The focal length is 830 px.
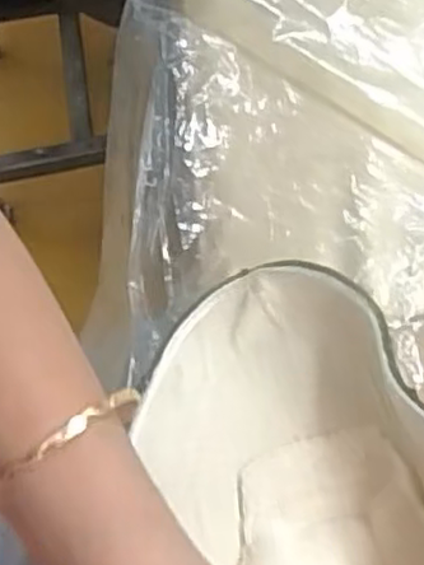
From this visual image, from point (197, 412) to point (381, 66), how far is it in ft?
0.63

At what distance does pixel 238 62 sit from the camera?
40.2 centimetres

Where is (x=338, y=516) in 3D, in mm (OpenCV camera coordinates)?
(44, 78, 296)

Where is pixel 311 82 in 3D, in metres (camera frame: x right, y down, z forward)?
(0.048, -0.097, 0.392)

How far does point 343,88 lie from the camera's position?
1.271 ft

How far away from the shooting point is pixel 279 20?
1.312 ft

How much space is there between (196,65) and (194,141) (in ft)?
0.14

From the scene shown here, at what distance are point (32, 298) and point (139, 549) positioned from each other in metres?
0.07

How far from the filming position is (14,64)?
4.267 feet

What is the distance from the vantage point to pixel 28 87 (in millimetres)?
1347

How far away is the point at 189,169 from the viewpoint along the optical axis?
1.237 feet

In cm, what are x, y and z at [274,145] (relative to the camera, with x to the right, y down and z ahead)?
(2.9, -6.4, 38.2)

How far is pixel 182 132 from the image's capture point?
1.246 ft

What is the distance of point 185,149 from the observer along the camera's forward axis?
0.38m

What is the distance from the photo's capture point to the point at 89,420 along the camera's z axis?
235 mm
